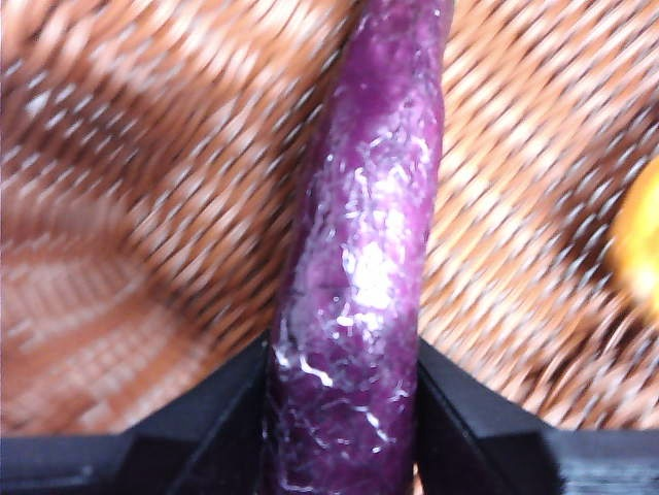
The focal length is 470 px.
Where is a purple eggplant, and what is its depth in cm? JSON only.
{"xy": [342, 366], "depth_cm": 9.5}
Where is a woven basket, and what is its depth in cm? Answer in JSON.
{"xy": [159, 116], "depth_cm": 15.9}
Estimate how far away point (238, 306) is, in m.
0.170
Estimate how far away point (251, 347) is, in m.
0.114
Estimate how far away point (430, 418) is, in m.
0.084
